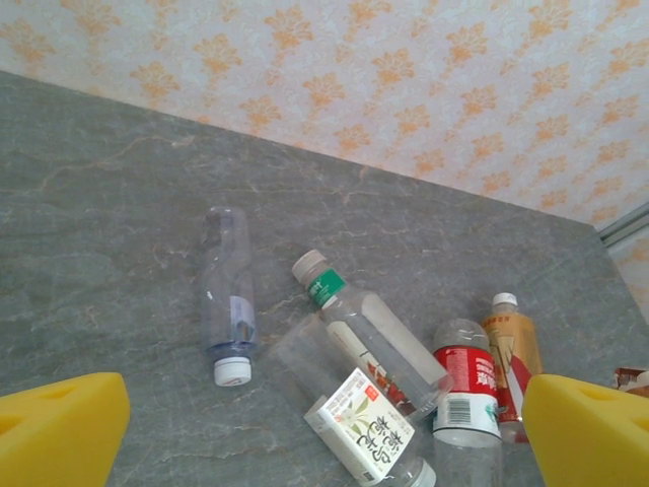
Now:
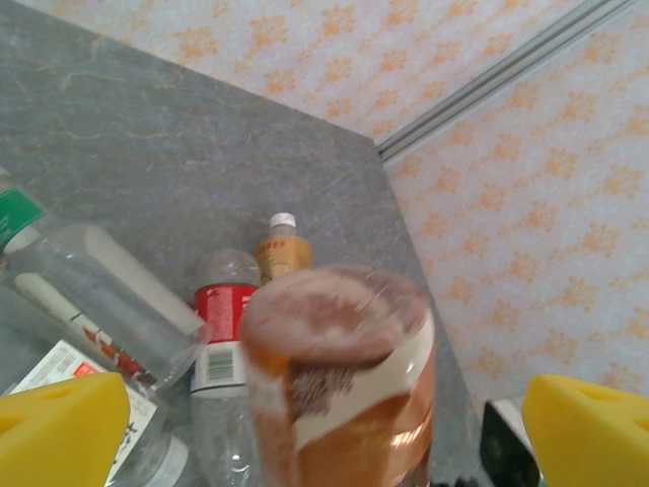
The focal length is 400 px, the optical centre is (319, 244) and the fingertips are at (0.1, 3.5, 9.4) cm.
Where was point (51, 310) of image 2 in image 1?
[348, 348]
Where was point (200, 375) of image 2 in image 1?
[442, 417]
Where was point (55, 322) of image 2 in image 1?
[350, 356]
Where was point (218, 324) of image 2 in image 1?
[456, 377]
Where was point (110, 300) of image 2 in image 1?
[385, 345]
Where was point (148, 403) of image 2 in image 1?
[409, 426]
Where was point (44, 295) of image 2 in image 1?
[345, 337]
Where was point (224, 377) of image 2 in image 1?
[463, 421]
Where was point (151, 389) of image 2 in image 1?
[410, 416]
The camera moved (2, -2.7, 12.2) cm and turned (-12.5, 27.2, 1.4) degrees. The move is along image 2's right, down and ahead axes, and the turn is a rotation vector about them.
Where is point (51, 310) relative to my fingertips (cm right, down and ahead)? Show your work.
Match in image 1: (348, 348)
Lens distortion: small
Without the rotation = (348, 348) rotated by (12.5, -27.2, -1.4) degrees = (152, 263)
Disparity in x = 152 − 51 = 101 px
Pixels from centre = 152 − 319 = -167 px
Depth = (focal length × move right − pixels from centre × move ahead) ÷ disparity = (400 × 2 − (-167) × 12.2) ÷ 101 = (800 − (-2037.4)) ÷ 101 = 2837.4 ÷ 101 = 28.1 cm
Right of the camera ≈ -19.1 cm
Down from the camera ≈ 4.7 cm
From the fingertips = (right, down, depth) − fingertips = (-19.1, 4.7, 28.1) − (0.1, 3.5, 9.4) = (-19.2, 1.2, 18.7) cm
Would closing now pinch that exact spot? no
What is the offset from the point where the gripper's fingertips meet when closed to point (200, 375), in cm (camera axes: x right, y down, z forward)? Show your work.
Match in image 1: (442, 417)
Lens distortion: small
Without the rotation = (442, 417) rotated by (12.5, -27.2, -1.4) degrees = (248, 316)
Disparity in y = 316 − 375 = -59 px
Pixels from centre = 316 − 244 = 72 px
Depth = (focal length × move down − pixels from centre × move ahead) ÷ disparity = (400 × (-2.7) − 72 × 12.2) ÷ (-59) = (-1080 − 878.4) ÷ (-59) = -1958.4 ÷ (-59) = 33.2 cm
Right of the camera ≈ -10.0 cm
Down from the camera ≈ 11.0 cm
From the fingertips = (right, down, depth) − fingertips = (-10.0, 11.0, 33.2) − (0.1, 3.5, 9.4) = (-10.1, 7.5, 23.8) cm
Would closing now pinch that exact spot? no
